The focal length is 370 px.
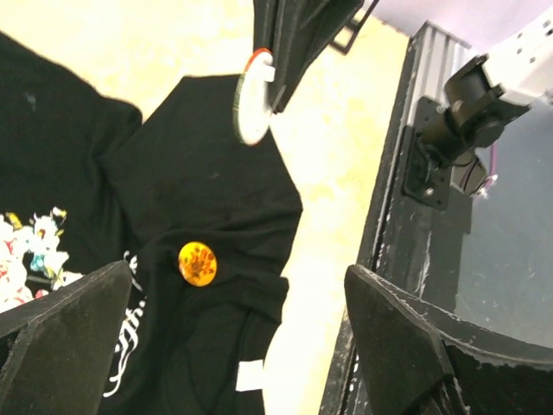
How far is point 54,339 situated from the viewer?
8.6 cm

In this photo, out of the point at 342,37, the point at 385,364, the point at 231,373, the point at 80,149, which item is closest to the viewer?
the point at 385,364

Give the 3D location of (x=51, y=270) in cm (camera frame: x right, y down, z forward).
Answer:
(-21.3, 5.9, 33.8)

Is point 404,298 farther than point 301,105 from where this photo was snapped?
No

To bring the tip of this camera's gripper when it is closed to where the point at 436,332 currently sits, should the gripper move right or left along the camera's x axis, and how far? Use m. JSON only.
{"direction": "right", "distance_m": 0.050}

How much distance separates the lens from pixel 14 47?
16.54 inches

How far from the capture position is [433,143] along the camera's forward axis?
0.54m

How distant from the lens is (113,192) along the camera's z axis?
382mm

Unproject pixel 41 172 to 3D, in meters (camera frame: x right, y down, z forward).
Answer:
(-0.244, -0.036, 0.372)

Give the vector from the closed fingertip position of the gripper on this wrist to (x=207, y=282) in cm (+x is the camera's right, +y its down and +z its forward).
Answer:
(-5.3, 4.9, 21.9)

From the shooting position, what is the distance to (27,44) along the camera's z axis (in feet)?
1.42

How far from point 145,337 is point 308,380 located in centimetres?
17.9

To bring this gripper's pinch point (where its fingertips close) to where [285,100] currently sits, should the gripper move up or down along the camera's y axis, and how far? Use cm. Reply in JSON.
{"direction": "up", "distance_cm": 7.5}

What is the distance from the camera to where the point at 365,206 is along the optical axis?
0.50 metres

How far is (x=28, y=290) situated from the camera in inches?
12.83

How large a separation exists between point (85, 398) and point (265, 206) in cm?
34.6

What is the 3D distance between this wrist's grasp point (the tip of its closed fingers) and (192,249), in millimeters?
230

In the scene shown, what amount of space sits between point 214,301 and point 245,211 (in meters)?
0.11

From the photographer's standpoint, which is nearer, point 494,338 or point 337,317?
point 494,338

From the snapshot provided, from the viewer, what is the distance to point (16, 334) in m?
0.07

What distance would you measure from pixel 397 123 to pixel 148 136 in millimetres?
373

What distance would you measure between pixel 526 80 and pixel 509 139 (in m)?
0.27

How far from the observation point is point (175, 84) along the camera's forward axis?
1.574ft

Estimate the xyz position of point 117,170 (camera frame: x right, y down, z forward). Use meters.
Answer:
(-0.170, -0.039, 0.387)

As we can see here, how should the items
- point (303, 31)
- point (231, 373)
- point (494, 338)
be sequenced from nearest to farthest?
point (494, 338)
point (303, 31)
point (231, 373)

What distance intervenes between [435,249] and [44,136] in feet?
1.62

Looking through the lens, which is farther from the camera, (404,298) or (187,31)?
(187,31)
